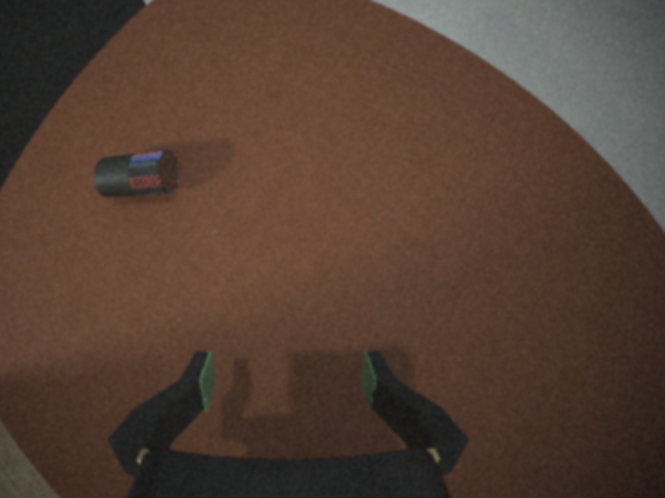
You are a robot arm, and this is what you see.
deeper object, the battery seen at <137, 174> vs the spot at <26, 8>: The spot at <26, 8>
